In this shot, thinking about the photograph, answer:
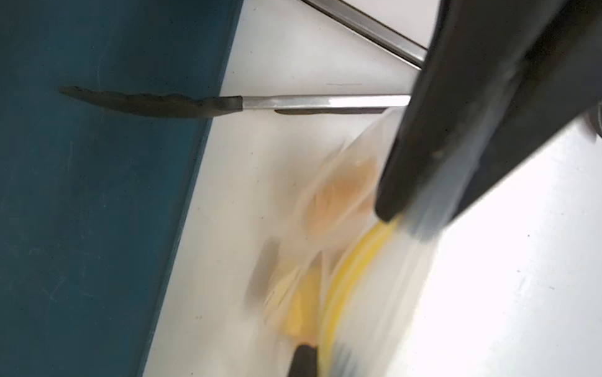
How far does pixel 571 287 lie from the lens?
25.7 cm

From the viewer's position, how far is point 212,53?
0.248 m

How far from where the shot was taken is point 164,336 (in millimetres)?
260

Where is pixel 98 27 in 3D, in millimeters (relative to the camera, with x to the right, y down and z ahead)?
(-121, -92, 247)

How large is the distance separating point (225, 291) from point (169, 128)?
0.315ft

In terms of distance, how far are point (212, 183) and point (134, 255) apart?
0.058m

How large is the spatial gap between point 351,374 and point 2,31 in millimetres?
277

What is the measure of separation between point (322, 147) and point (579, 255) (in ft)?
0.565

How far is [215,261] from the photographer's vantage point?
257 millimetres

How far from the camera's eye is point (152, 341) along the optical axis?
260 mm

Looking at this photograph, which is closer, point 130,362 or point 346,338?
point 346,338

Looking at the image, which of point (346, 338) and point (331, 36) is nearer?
point (346, 338)

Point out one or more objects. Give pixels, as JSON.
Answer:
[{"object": "resealable bag", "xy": [366, 307]}]

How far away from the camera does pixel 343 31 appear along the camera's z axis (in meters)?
0.249

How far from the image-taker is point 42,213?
0.829ft

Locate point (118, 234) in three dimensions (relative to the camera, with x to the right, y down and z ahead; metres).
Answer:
(-0.104, 0.023, 0.253)

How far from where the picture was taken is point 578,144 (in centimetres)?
25.3
